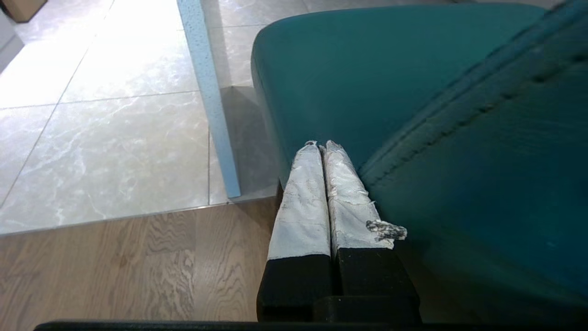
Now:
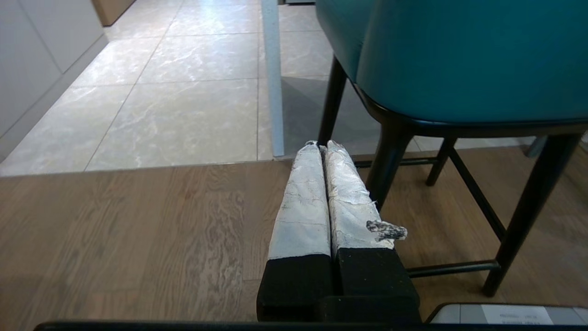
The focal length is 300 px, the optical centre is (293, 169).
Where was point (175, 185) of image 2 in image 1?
[107, 248]
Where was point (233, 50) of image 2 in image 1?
[179, 52]
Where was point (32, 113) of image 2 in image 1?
out of view
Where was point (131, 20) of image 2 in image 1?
[54, 13]
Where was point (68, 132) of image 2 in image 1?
out of view
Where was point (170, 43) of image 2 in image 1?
[103, 45]
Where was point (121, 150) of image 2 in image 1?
[37, 201]
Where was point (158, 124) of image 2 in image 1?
[87, 161]
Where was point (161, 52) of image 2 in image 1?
[92, 58]
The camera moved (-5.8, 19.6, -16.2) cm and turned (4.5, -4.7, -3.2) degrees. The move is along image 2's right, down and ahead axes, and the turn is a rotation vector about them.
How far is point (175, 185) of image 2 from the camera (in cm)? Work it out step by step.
Match in image 1: (107, 248)
Lens distortion: small
Without the rotation = (107, 248) rotated by (-4.5, 4.7, 3.2) degrees = (131, 260)
Parallax in y = 260 - 185 = 75 px
Pixels from centre = 260 - 169 = 91 px
Depth = (focal length * move down - pixels from centre * move ahead) / parallax = (300 * 19.6 - 91 * (-16.2)) / 75 = (5880 - (-1474.2)) / 75 = 7354.2 / 75 = 98.1 cm
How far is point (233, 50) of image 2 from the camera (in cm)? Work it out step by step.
Match in image 1: (179, 52)
Lens distortion: small
Without the rotation = (179, 52) rotated by (-4.5, 4.7, 3.2) degrees = (215, 76)
Parallax in y = 76 - 50 = 26 px
Pixels from centre = 76 - 169 = -93 px
Depth = (focal length * move down - pixels from centre * move ahead) / parallax = (300 * 19.6 - (-93) * (-16.2)) / 26 = (5880 - 1506.6) / 26 = 4373.4 / 26 = 168.2 cm
